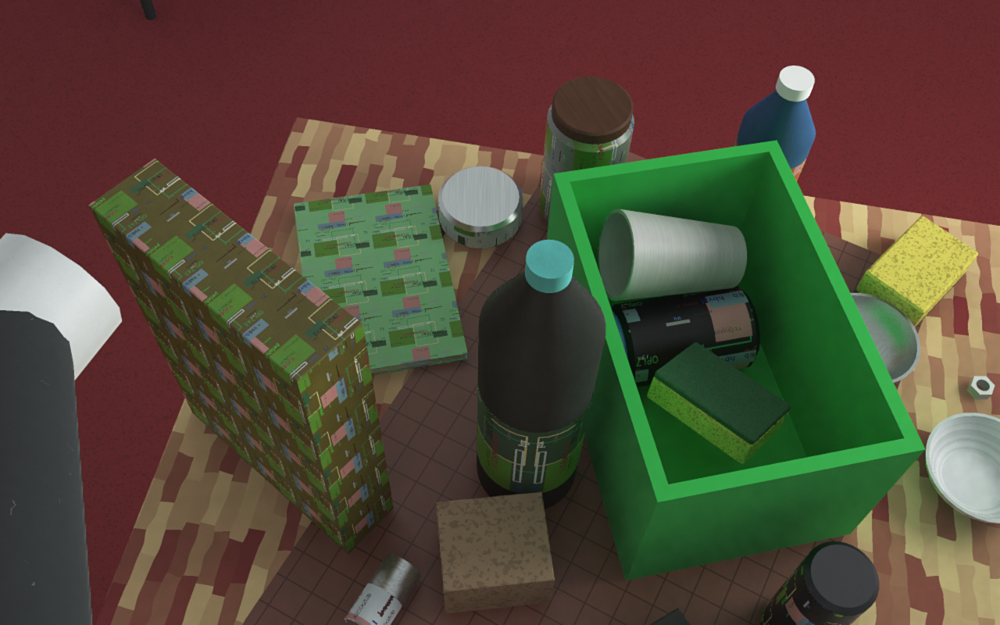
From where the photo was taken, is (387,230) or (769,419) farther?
(387,230)

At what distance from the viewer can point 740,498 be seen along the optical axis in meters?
0.727

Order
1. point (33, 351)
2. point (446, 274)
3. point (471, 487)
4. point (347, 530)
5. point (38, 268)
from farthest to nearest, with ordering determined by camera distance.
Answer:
1. point (446, 274)
2. point (471, 487)
3. point (347, 530)
4. point (38, 268)
5. point (33, 351)

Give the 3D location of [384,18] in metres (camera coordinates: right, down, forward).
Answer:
(-0.293, -0.749, 2.579)

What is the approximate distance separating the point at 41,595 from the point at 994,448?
0.820 meters

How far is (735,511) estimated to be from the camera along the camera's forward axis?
749 mm

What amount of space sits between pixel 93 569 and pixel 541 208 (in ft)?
3.980

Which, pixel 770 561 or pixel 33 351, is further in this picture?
pixel 770 561

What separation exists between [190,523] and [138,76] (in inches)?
73.27

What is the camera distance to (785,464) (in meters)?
0.714

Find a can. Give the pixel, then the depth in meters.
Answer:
[480,207], 1.004 meters

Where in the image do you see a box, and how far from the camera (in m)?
[254, 350], 0.614 m

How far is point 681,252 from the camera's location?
856 mm

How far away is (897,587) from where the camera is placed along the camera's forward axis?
84.3cm

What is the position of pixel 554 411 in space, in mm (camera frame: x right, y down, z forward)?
(38, 70, 713)

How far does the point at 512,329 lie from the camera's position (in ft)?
2.177

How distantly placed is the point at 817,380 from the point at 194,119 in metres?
1.882

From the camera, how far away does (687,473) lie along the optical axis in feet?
2.919

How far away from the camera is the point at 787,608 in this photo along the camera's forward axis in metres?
0.750
